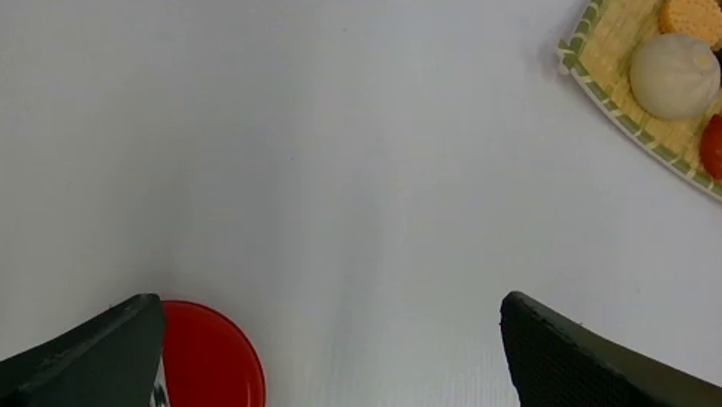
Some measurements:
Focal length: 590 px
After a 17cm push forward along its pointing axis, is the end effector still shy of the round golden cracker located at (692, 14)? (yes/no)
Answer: Yes
